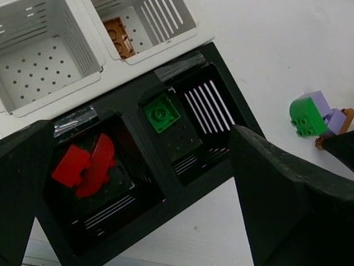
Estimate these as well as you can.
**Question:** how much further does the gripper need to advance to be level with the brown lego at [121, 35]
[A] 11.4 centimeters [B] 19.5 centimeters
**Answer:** [B]

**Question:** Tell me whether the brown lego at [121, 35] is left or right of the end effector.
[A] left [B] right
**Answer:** [A]

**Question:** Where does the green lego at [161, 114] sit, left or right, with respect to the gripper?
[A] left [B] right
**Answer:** [B]

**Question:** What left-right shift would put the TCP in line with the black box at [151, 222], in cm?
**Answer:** 0.5 centimeters to the right.

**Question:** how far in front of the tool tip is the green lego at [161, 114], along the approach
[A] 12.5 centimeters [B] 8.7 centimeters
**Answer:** [A]

